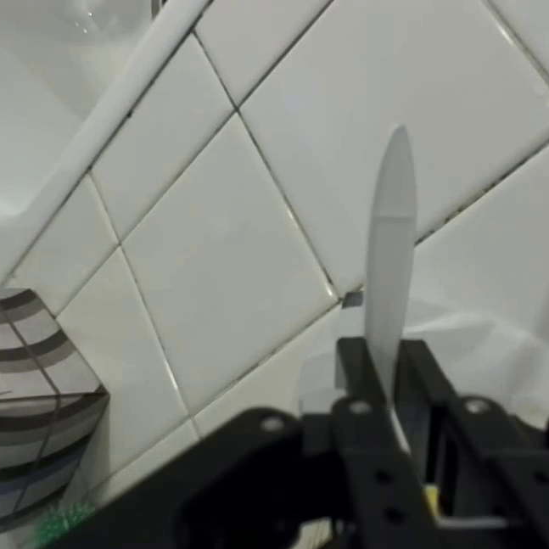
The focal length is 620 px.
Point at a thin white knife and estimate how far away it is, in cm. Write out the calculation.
Pixel: (390, 249)
Opposite edges: (367, 261), (412, 265)
Size in the image = √((412 − 367)² + (265 − 261)²) = 45 px
True size ≈ 1.2 cm
Depth = focal length × true size / size in the image = 620 × 1.2 / 45 = 16.5 cm
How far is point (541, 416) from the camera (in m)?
0.219
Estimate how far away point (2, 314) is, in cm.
38.6
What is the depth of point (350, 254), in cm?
26.8
